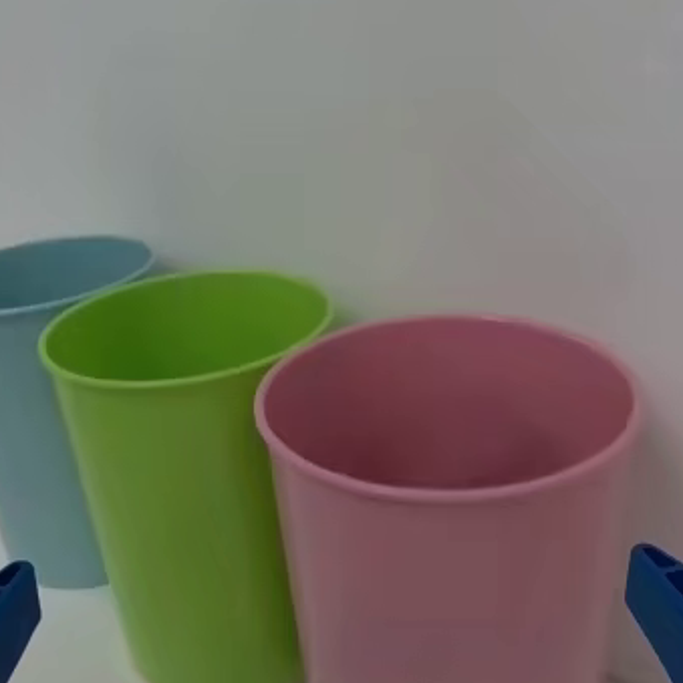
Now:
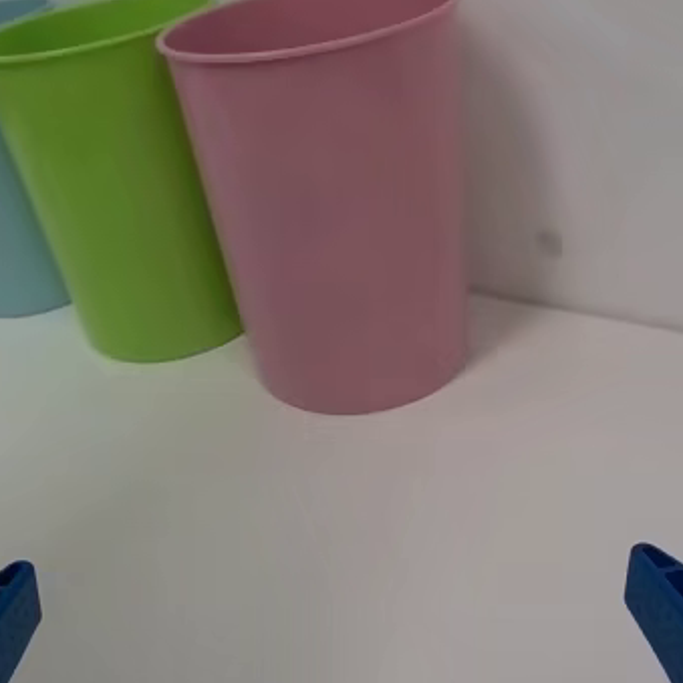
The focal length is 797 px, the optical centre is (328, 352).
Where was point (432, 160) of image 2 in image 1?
[580, 605]
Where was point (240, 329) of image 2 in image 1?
[306, 676]
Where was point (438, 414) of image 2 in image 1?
out of view
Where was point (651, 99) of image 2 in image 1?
out of view
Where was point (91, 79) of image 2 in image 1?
[173, 415]
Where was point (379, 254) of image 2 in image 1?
out of view
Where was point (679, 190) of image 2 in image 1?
out of view
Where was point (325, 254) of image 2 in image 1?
out of view
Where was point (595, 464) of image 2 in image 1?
out of view
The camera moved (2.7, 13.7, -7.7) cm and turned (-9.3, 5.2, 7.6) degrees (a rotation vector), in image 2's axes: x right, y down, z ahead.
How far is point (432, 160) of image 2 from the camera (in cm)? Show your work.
Same point in image 1: (580, 605)
Lens distortion: small
Without the rotation = (580, 605) rotated by (9.3, -5.2, -7.6) degrees = (516, 436)
Disparity in y = 436 - 160 = 276 px
Pixels from centre = 436 - 352 = 84 px
Depth = (focal length * move down - pixels from centre * move ahead) / disparity = (797 * 13.7 - 84 * (-7.7)) / 276 = (10918.9 - (-646.8)) / 276 = 11565.7 / 276 = 41.9 cm
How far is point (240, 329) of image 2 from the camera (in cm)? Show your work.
Same point in image 1: (306, 676)
Lens distortion: small
Without the rotation = (306, 676) rotated by (9.3, -5.2, -7.6) degrees = (269, 539)
Disparity in y = 539 - 329 = 210 px
Pixels from centre = 539 - 352 = 187 px
Depth = (focal length * move down - pixels from centre * move ahead) / disparity = (797 * 13.7 - 187 * (-7.7)) / 210 = (10918.9 - (-1439.9)) / 210 = 12358.8 / 210 = 58.9 cm
